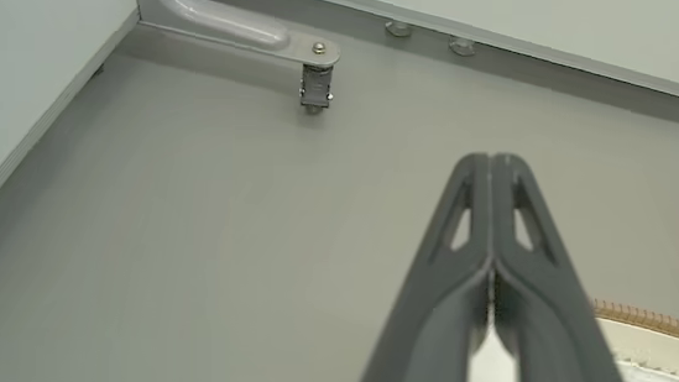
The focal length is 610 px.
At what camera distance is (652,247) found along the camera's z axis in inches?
25.51

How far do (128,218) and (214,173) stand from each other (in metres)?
0.090

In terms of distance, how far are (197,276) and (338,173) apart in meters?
0.177

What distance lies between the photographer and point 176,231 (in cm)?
61.0

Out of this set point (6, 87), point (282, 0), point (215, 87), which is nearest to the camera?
point (6, 87)

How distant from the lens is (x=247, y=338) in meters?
0.551

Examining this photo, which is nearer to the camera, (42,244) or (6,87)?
(6,87)

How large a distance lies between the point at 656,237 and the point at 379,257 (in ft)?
1.084

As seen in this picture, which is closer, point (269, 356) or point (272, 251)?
point (269, 356)

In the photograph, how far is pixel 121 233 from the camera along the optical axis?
60.4 cm

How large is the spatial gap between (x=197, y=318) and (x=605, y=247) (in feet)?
1.386

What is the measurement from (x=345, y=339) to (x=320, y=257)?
86 millimetres

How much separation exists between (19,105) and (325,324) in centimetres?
30.4

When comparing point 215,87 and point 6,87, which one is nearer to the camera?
point 6,87

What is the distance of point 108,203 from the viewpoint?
0.624 meters

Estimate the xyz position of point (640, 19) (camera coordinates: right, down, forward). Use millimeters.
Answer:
(362, -209, 668)

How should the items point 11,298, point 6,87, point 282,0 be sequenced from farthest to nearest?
point 282,0 → point 11,298 → point 6,87

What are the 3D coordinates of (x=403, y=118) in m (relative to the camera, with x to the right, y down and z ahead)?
(0.079, -0.089, 0.735)

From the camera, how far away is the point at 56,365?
528mm

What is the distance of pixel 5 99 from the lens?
19.96 inches

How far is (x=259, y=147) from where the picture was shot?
68.3cm

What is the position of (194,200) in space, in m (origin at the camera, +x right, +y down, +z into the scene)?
(-0.136, 0.008, 0.633)

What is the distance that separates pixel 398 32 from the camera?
2.743 feet
